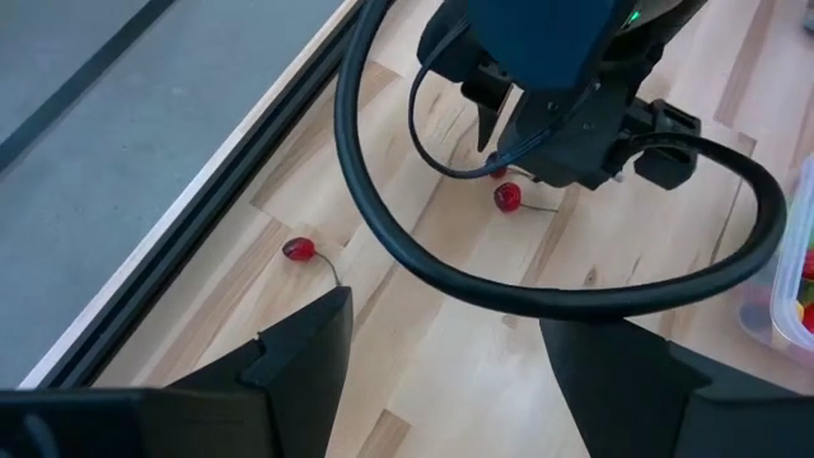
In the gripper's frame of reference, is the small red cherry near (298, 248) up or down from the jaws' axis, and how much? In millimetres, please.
down 60 mm
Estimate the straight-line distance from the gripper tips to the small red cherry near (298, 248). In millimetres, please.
220 mm
